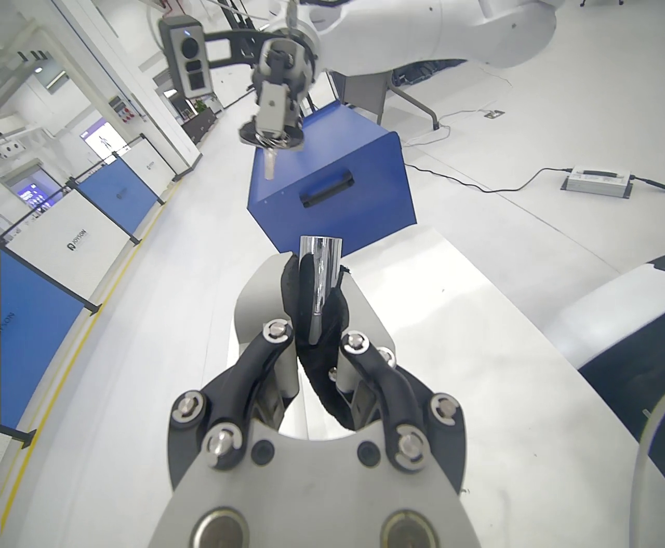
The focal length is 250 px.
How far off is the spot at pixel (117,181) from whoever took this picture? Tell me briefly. Roughly 3.90 m from the viewpoint.
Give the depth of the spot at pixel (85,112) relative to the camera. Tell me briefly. Somewhere near 4.82 m.
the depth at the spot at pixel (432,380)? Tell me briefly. The spot at pixel (432,380) sits about 0.39 m away.
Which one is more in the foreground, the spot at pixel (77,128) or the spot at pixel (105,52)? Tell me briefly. The spot at pixel (105,52) is nearer the lens.
